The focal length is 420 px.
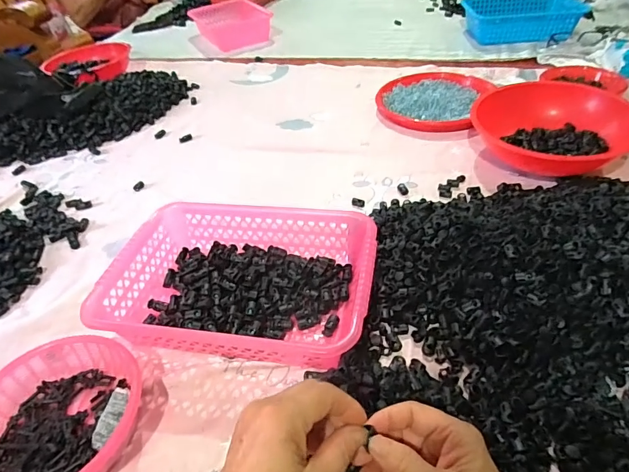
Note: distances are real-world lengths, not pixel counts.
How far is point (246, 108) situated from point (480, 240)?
688mm

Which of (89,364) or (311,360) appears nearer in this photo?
(311,360)

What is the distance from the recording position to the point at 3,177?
2.758 feet

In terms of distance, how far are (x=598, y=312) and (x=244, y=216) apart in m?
0.430

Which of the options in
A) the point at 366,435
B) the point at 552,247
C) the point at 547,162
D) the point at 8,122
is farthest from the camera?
the point at 8,122

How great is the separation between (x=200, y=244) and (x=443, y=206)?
0.345 m

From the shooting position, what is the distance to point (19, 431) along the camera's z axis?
0.429 m

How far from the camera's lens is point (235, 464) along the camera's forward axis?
0.252 meters

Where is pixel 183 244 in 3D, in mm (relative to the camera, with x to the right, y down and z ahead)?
(-190, 12, 610)

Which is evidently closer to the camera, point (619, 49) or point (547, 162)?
point (547, 162)

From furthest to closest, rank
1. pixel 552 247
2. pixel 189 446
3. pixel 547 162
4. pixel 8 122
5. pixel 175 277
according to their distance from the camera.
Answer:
pixel 8 122 → pixel 547 162 → pixel 175 277 → pixel 552 247 → pixel 189 446

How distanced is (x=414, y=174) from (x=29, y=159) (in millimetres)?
792

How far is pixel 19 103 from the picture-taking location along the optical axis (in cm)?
92.8

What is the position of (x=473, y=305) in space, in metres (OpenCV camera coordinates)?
(0.176, 0.077, 0.465)

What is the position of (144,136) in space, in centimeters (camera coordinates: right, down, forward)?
(-37.7, -22.1, 93.2)

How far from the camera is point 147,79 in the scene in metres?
1.086

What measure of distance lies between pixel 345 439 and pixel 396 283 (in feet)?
0.832

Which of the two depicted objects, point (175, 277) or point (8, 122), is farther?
point (8, 122)

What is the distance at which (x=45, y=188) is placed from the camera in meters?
0.791

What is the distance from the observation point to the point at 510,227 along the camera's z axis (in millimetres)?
493

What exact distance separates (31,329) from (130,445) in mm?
231

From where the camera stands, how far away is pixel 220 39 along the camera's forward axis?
1.379m

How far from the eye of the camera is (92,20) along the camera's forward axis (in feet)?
5.740
